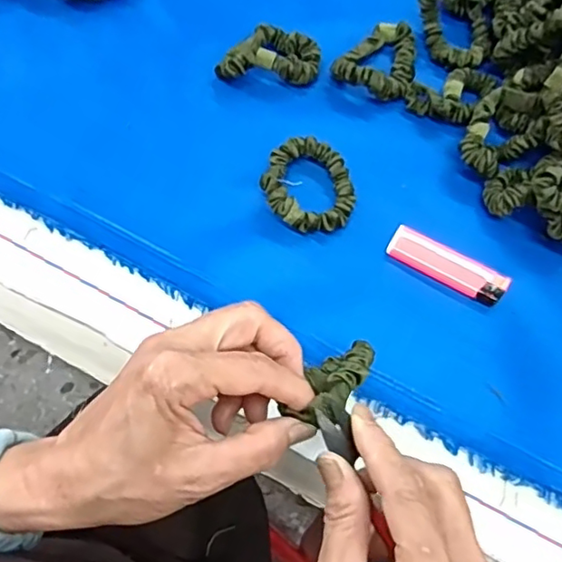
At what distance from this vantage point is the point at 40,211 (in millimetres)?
406

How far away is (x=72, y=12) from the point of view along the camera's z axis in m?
0.480

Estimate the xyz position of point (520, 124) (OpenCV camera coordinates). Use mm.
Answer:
(170, -111, 420)

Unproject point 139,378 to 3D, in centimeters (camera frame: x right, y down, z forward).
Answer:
(-6.0, 4.1, 24.9)

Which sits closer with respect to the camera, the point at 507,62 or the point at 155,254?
the point at 155,254

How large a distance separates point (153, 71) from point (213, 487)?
33.2 centimetres

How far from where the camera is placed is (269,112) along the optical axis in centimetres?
44.1

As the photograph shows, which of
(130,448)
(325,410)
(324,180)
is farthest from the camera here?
(324,180)

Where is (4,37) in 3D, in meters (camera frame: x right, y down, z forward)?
(-0.219, -0.193, 0.477)

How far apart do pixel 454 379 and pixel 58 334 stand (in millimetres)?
256

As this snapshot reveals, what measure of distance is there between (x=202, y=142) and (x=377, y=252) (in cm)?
15.1

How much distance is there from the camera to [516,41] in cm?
41.9

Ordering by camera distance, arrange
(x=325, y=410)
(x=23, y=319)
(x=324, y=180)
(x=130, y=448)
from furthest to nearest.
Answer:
(x=324, y=180), (x=23, y=319), (x=325, y=410), (x=130, y=448)

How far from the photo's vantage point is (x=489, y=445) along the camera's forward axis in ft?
1.162

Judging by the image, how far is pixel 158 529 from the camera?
1.665 feet

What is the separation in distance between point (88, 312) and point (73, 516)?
159mm

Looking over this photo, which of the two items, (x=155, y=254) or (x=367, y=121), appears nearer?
(x=155, y=254)

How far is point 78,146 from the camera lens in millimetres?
438

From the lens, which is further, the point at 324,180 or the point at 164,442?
the point at 324,180

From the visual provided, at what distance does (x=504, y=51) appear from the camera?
42.6cm

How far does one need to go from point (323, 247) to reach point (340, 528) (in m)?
0.203

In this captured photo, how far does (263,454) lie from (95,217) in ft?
0.748

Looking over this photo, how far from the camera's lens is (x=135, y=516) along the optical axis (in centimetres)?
25.3
